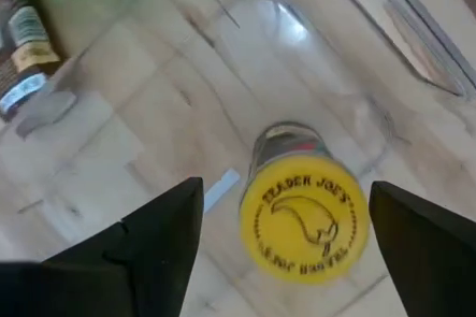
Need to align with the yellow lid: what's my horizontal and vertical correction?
Shift it 0.7 cm to the right and 1.6 cm down.
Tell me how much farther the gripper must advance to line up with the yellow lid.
Close to 1.1 cm.
